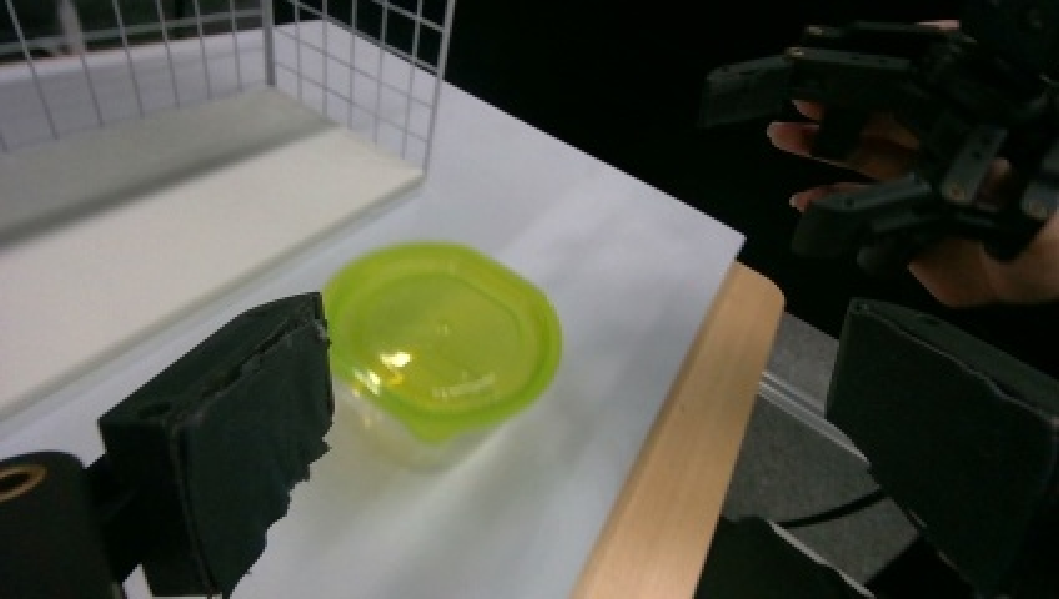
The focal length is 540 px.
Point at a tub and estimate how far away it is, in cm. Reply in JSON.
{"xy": [438, 330], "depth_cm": 23.7}
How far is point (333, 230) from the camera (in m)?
0.338
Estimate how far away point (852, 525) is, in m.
1.099
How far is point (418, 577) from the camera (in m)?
0.217
